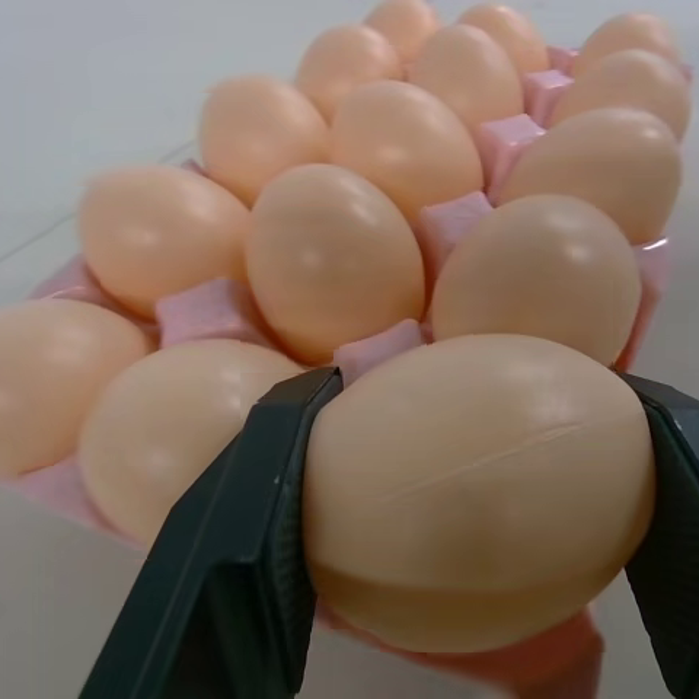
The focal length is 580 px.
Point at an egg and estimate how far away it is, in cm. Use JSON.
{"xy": [481, 488], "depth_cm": 6.4}
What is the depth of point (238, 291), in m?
0.121
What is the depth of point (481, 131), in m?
0.146
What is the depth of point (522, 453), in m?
0.065
